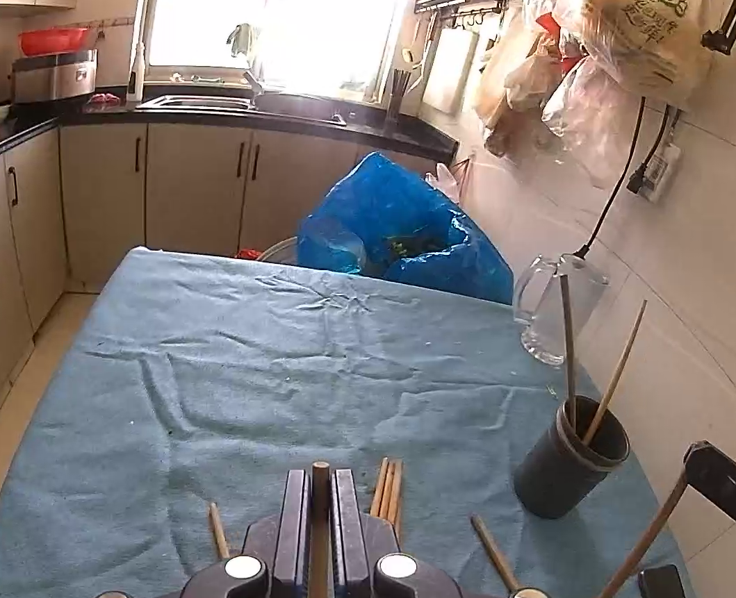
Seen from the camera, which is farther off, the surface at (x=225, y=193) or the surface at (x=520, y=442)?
The surface at (x=225, y=193).
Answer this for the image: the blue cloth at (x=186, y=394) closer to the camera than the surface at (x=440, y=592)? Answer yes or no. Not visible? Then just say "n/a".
No.
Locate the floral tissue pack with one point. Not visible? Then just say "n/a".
n/a
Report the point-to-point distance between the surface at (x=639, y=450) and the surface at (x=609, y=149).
Approximately 54 centimetres.
